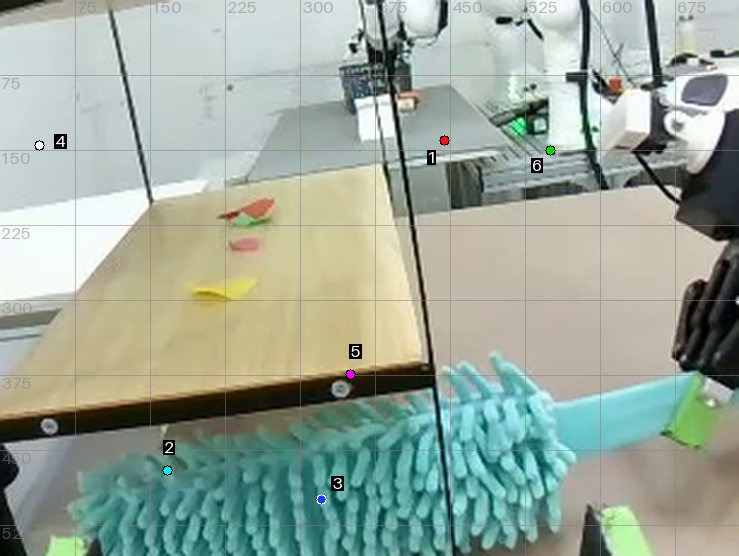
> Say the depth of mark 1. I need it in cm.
approximately 206.6 cm
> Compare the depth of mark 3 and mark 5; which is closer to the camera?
mark 5
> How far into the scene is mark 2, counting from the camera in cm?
approximately 46.7 cm
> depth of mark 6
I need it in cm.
approximately 212.3 cm
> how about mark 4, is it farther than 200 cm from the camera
yep
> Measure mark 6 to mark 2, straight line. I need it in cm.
approximately 179.8 cm
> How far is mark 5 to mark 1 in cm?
approximately 176.4 cm
